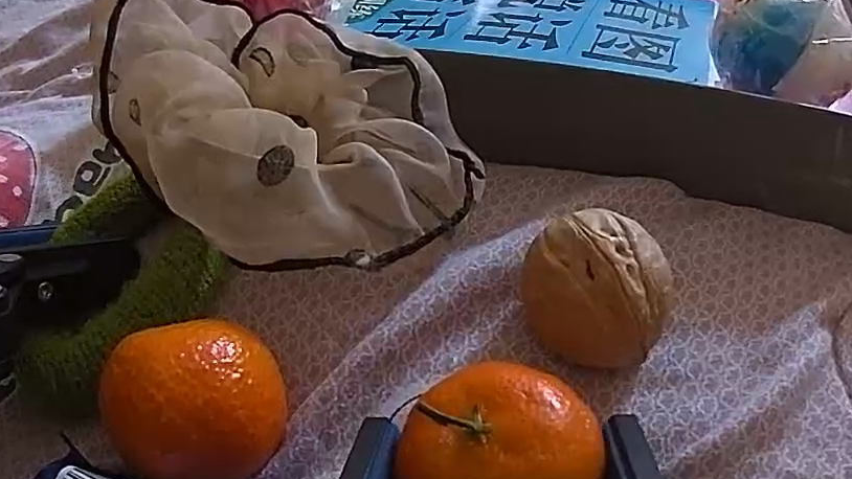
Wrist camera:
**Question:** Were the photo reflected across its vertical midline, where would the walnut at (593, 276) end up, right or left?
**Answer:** Left.

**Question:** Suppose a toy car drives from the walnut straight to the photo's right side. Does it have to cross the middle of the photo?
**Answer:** No.

